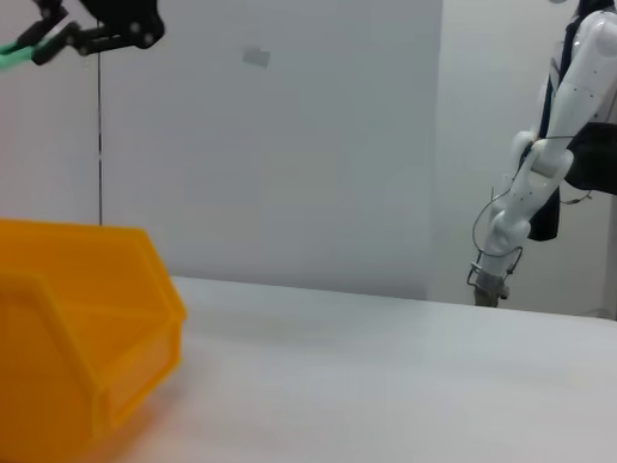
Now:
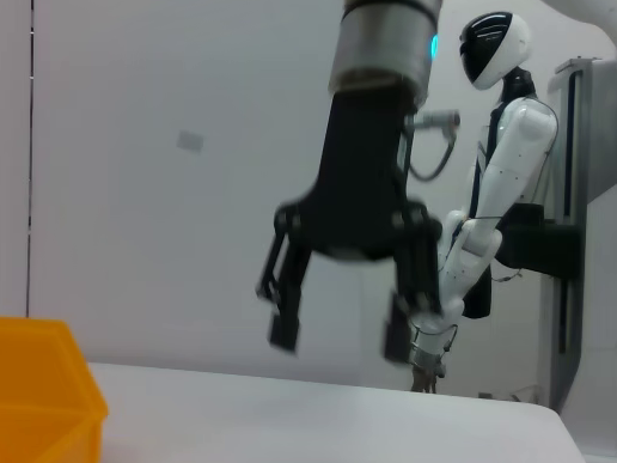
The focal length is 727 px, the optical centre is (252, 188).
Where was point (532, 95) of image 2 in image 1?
[611, 7]
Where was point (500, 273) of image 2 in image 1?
[569, 195]
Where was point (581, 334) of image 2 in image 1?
out of view
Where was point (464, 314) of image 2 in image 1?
[530, 236]
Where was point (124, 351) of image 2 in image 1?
[194, 264]
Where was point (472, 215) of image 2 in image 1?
[543, 135]
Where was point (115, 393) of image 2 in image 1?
[187, 302]
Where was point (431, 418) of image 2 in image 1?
[500, 330]
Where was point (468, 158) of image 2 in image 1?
[539, 77]
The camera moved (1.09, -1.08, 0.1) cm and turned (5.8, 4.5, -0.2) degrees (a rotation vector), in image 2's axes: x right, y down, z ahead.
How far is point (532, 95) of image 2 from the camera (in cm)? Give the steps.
In image 1: (611, 7)
Lens distortion: small
Without the rotation = (611, 7) rotated by (-5.8, -4.5, 0.2) degrees = (537, 89)
Shift in y = 89 - 95 = -6 px, too small to triangulate
Depth ≈ 191.9 cm
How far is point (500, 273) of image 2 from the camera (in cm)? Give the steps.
In image 1: (569, 195)
Lens distortion: small
Without the rotation = (569, 195) rotated by (-5.8, -4.5, 0.2) degrees = (505, 269)
Shift in x = 505 - 500 = 5 px, too small to triangulate
Depth ≈ 226.0 cm
